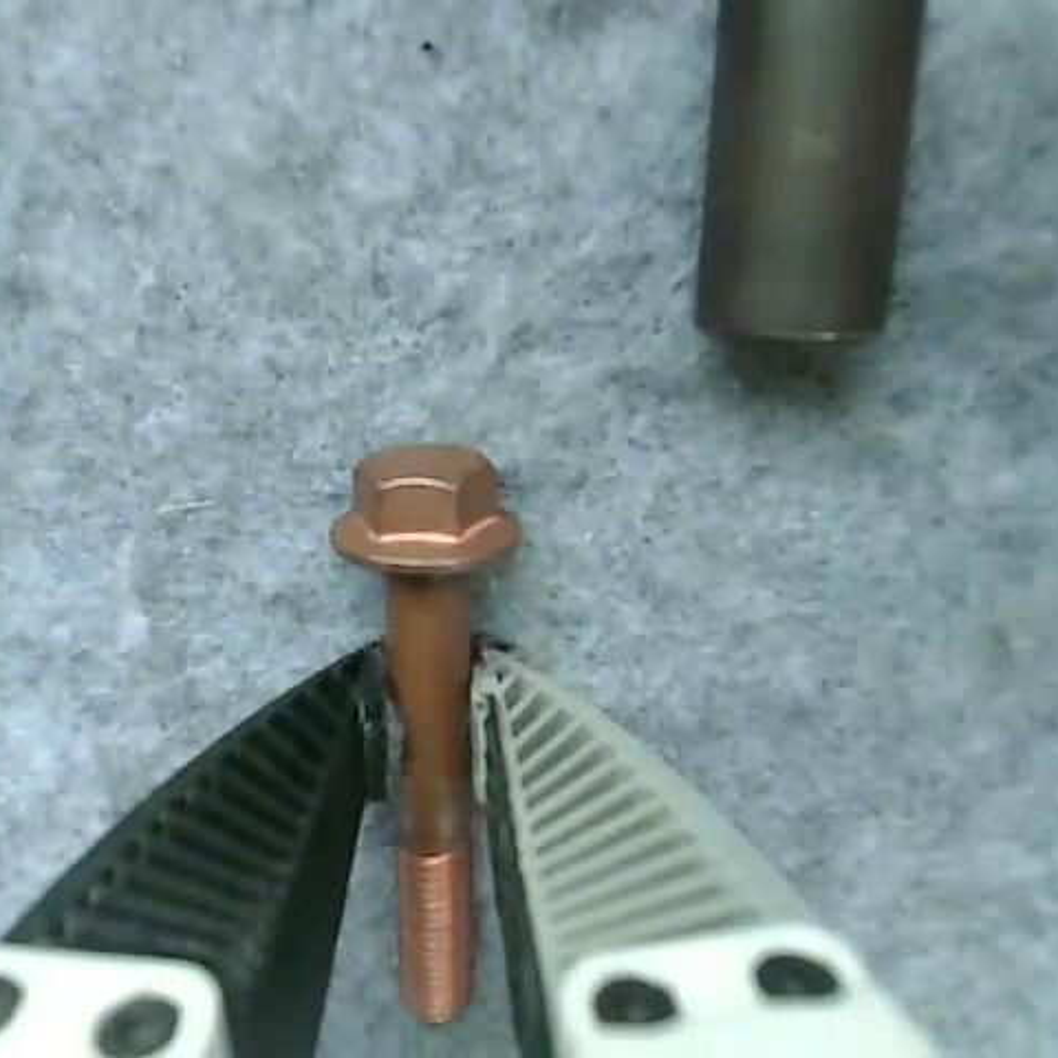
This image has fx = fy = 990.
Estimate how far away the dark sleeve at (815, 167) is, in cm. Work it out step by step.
Real size ≈ 1.7 cm
Endpoints: (705, 159), (905, 175)
Size in pixels = √((905 − 705)² + (175 − 159)²) = 201 px
Distance = focal length × real size ÷ size in pixels = 990 × 1.7 ÷ 201 = 8.4 cm
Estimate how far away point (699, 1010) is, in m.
0.07
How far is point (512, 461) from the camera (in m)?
0.11
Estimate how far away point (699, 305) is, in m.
0.10
